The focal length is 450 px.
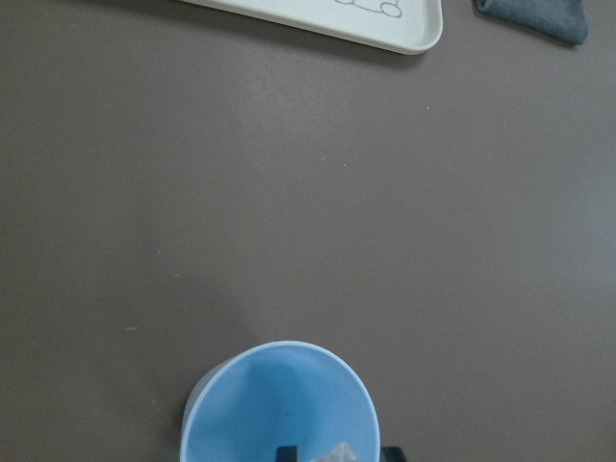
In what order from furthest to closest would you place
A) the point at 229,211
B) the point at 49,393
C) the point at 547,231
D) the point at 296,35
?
the point at 547,231, the point at 296,35, the point at 229,211, the point at 49,393

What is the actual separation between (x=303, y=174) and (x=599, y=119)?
0.304 meters

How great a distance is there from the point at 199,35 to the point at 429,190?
18.5 cm

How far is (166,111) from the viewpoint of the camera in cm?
26.2

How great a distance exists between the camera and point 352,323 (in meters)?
0.275

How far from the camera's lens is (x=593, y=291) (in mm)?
356

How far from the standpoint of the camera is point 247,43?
292mm

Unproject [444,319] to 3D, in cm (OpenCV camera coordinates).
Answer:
(9.1, 5.7, 29.9)

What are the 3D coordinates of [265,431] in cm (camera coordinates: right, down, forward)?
(-2.3, 10.4, 23.4)

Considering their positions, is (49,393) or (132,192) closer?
(49,393)

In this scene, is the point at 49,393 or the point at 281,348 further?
the point at 49,393

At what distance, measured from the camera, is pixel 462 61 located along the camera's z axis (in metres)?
0.360

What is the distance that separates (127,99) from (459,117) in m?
0.238

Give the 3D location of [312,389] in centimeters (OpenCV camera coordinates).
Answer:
(0.2, 7.4, 21.3)

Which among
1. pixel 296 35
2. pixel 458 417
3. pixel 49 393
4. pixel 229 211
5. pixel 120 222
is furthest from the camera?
pixel 296 35

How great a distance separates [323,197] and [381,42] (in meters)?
0.127

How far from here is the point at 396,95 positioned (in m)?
0.327

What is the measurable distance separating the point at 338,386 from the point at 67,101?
8.08 inches

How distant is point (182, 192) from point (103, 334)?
8.6 centimetres

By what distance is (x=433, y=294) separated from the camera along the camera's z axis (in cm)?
30.1

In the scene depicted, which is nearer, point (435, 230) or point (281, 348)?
point (281, 348)

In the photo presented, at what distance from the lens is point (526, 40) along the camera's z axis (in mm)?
396

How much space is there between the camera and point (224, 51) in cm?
28.5
